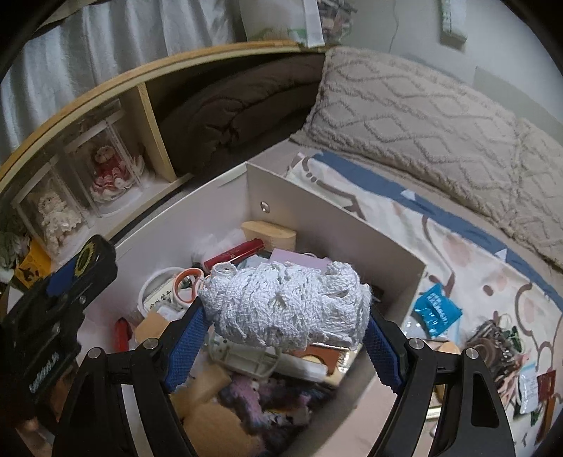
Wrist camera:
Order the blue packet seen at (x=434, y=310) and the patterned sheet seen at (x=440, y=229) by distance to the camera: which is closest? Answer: the blue packet
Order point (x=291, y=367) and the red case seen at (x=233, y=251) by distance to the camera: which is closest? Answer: point (x=291, y=367)
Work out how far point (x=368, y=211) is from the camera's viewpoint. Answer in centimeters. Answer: 36.7 cm
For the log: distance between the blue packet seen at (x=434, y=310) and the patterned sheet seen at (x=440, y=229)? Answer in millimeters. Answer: 166 mm
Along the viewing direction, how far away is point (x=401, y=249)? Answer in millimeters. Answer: 193 mm
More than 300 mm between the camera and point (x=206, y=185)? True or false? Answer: false
